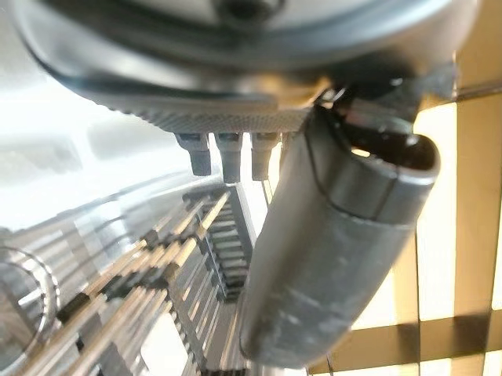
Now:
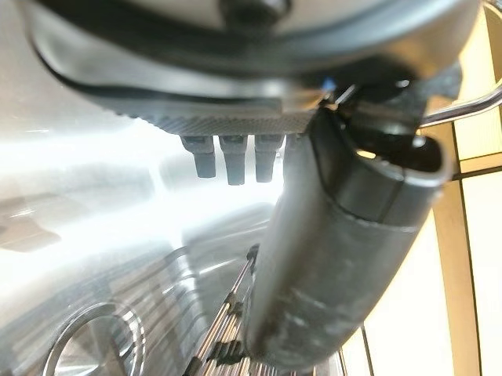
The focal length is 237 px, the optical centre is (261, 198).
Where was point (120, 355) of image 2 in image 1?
[20, 306]
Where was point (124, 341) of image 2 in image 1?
[26, 292]
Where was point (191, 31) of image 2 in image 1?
on the gripper
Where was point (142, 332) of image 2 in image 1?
[55, 283]
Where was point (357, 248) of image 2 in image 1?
on the gripper
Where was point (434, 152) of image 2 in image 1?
on the gripper
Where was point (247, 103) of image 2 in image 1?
on the gripper
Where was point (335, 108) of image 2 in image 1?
on the gripper
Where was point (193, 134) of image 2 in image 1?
on the gripper
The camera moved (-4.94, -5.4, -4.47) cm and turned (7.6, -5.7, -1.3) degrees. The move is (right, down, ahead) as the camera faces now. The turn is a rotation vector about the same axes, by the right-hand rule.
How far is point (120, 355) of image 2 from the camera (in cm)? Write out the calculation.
Match in image 1: (20, 306)
Lens distortion: small
With the camera's turn undone = (20, 306) rotated by (-7.6, 5.7, 1.3) degrees = (47, 329)
Shift in x = 47 - 120 = -73 px
Pixels from centre = 47 - 261 = -214 px
Depth = (focal length * move right - pixels from centre * move ahead) / shift = (237 * (-4.94) - (-214) * (-4.47)) / (-73) = (-1170.78 - 956.58) / (-73) = -2127.36 / (-73) = 29.1 cm
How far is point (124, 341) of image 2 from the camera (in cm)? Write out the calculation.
Match in image 1: (26, 292)
Lens distortion: small
With the camera's turn undone = (26, 292) rotated by (-7.6, 5.7, 1.3) degrees = (55, 315)
Shift in x = 55 - 124 = -69 px
Pixels from centre = 55 - 261 = -206 px
Depth = (focal length * move right - pixels from centre * move ahead) / shift = (237 * (-4.94) - (-206) * (-4.47)) / (-69) = (-1170.78 - 920.82) / (-69) = -2091.6 / (-69) = 30.3 cm
